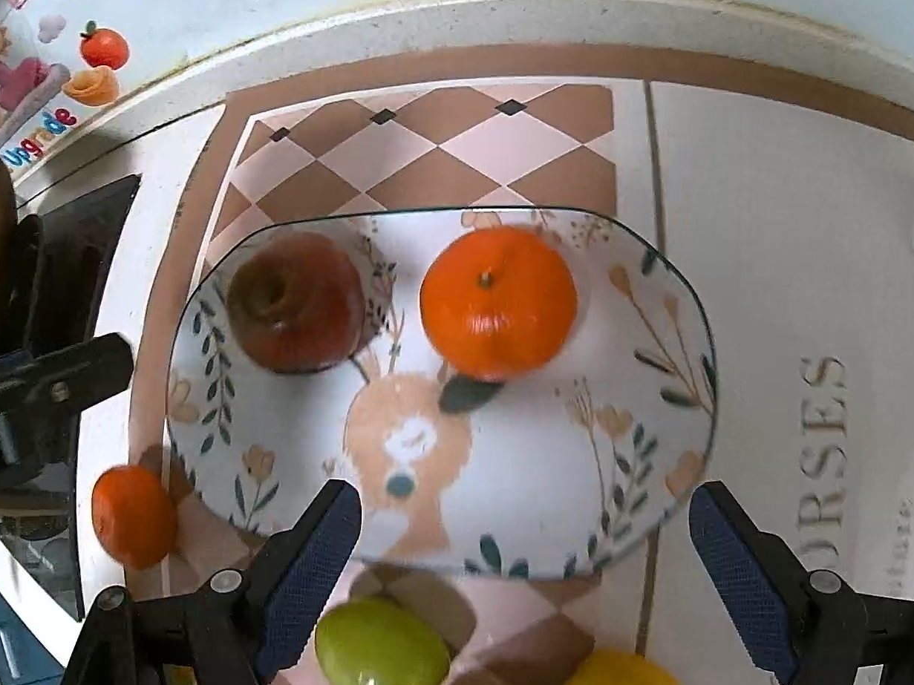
Input: If this image were rotated a full 360 degrees, on which side of the orange at (x=499, y=300) would the red-green apple at (x=297, y=303) be, left or right?
Output: Left.
Input: Where should a robot be, left or right of the red-green apple at (x=297, y=303), to pull it away from the side edge of the picture it's nearest?
Output: Right.
Input: Does the floral plate at (x=661, y=377) come before or after the image centre in a right-to-left scan?
Output: Before.
Input: Scanning this image left to right, as in English, would you reach the floral plate at (x=661, y=377) after or before the centre?
Output: After.
Input: Sorting by position in the frame with the lowest in the image listed first, which of the red-green apple at (x=297, y=303) or the green apple at (x=382, y=655) comes first?
Output: The green apple.
